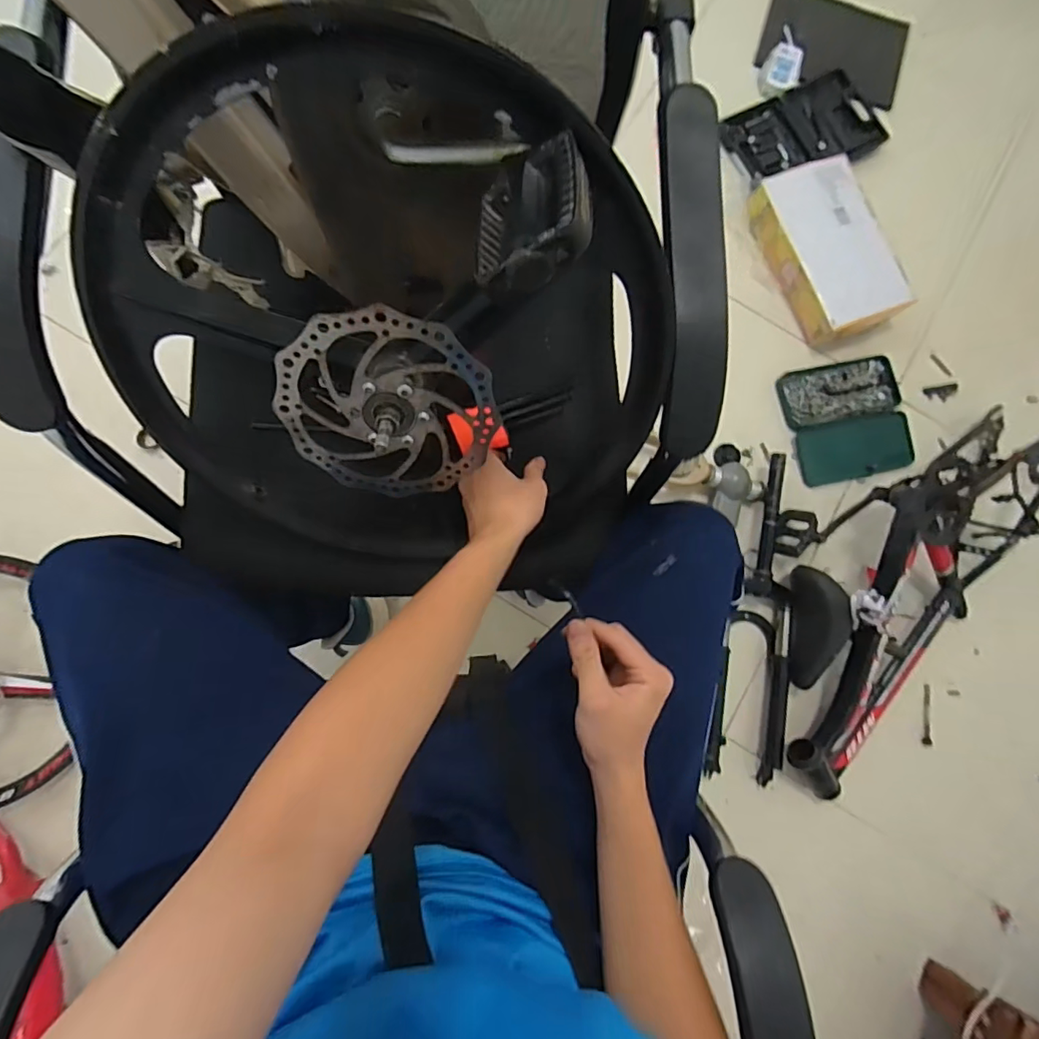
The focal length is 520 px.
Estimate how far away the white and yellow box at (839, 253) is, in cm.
106.8
